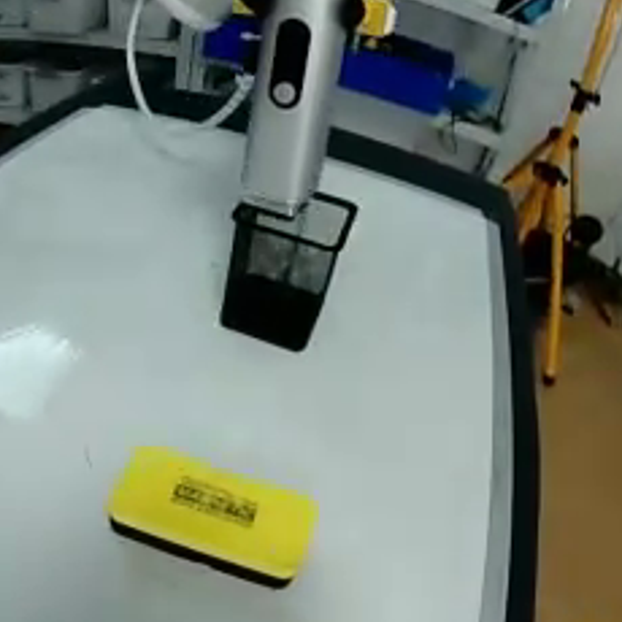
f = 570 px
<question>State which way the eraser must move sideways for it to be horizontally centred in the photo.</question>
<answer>right</answer>
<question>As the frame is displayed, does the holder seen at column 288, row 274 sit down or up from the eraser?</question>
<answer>up</answer>
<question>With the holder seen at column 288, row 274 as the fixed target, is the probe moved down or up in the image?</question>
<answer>down</answer>
